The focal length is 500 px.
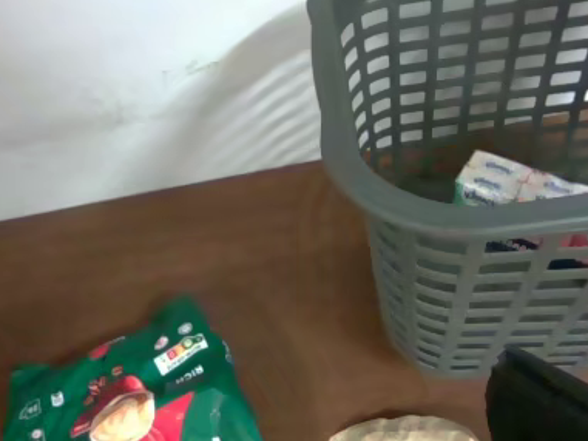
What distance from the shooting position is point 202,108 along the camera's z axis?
595 millimetres

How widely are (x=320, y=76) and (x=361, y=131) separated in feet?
0.638

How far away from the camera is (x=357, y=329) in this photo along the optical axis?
1.683 ft

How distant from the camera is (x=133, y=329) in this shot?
540 millimetres

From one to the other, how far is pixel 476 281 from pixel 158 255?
0.408 meters

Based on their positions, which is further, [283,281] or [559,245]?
[283,281]

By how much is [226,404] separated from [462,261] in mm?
227

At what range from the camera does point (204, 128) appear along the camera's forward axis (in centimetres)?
61.7

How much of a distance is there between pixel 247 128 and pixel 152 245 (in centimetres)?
19.0

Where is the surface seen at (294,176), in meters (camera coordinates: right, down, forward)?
(-0.001, -0.058, 0.666)

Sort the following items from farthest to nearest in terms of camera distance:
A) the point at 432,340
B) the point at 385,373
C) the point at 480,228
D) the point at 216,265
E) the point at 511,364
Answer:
the point at 216,265 → the point at 385,373 → the point at 432,340 → the point at 480,228 → the point at 511,364

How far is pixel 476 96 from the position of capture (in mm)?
511

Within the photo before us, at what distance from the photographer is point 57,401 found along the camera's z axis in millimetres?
425

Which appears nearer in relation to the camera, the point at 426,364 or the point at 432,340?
the point at 432,340

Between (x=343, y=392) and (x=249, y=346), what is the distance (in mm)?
104

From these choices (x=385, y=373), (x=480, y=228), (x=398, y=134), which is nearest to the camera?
(x=480, y=228)

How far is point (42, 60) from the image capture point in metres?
0.519

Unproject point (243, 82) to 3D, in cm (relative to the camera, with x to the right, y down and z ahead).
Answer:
(-6.0, -16.1, 57.7)

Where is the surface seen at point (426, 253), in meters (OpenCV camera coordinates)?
(0.073, 0.018, 0.286)

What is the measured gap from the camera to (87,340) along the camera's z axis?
0.537 m

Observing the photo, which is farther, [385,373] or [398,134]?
[398,134]

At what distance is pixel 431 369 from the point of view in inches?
17.47

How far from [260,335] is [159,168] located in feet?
0.895
